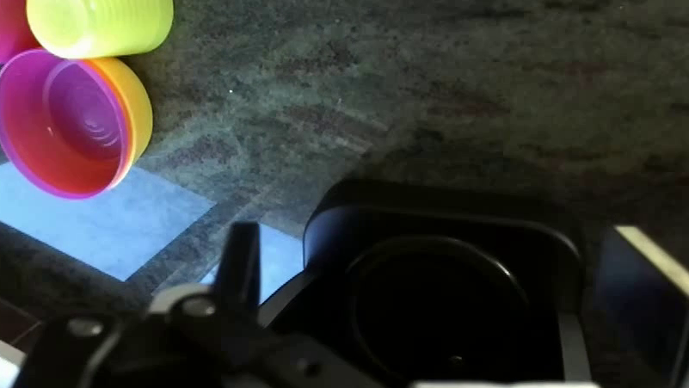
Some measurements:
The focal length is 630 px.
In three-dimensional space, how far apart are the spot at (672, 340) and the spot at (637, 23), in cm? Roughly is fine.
Around 32 cm, point to point.
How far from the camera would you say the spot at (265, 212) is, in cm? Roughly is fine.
It's roughly 53 cm from the lens.
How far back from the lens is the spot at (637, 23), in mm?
399 mm or so.
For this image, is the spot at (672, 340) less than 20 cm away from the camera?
Yes
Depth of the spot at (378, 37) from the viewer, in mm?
447 mm.
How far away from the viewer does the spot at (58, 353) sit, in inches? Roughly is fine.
About 4 in from the camera.
